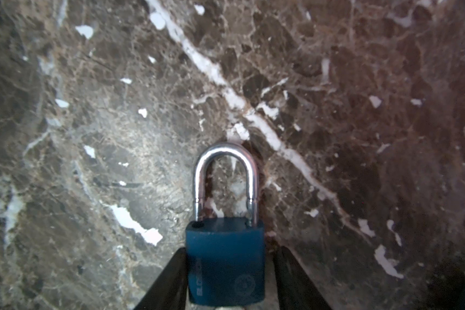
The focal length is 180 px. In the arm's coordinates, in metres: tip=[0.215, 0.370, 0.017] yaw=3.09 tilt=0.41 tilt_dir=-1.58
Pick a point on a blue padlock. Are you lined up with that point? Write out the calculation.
Blue padlock: at (225, 242)
Where the gripper would land: (229, 257)
Gap right in the picture ≈ -0.002 m
Gap up in the picture ≈ 0.014 m
Picture right, in the arm's axes = (cos(yaw), sin(yaw)) = (cos(3.09), sin(3.09)) = (-0.999, 0.052)
Picture up, in the arm's axes = (-sin(yaw), cos(yaw)) = (-0.052, -0.999)
Move = gap right × picture right + gap up × picture up = -0.002 × (-0.999, 0.052) + 0.014 × (-0.052, -0.999) = (0.001, -0.014) m
New position = tip + move = (0.215, 0.370) + (0.001, -0.014) = (0.216, 0.356) m
Distance to move = √(0.001² + (-0.014)²) = 0.014 m
Lined up (within 0.02 m)? 0.014 < 0.02, so yes
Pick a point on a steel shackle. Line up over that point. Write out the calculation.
Steel shackle: at (225, 148)
Where the gripper would land: (229, 257)
Gap right in the picture ≈ -0.002 m
Gap up in the picture ≈ 0.053 m
Picture right, in the arm's axes = (cos(yaw), sin(yaw)) = (cos(3.09), sin(3.09)) = (-0.999, 0.052)
Picture up, in the arm's axes = (-sin(yaw), cos(yaw)) = (-0.052, -0.999)
Move = gap right × picture right + gap up × picture up = -0.002 × (-0.999, 0.052) + 0.053 × (-0.052, -0.999) = (-0.001, -0.053) m
New position = tip + move = (0.215, 0.370) + (-0.001, -0.053) = (0.214, 0.317) m
Distance to move = √((-0.001)² + (-0.053)²) = 0.053 m
Lined up to begin with (within 0.02 m)? 0.053 ≥ 0.02, so no
